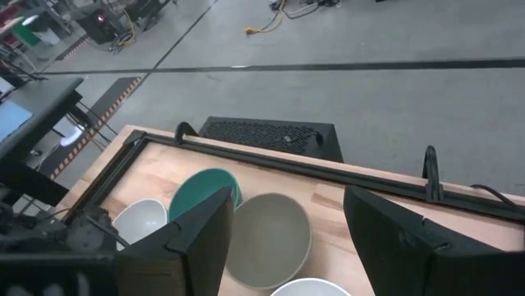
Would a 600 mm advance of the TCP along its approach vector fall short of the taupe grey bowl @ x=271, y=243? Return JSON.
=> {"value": false}
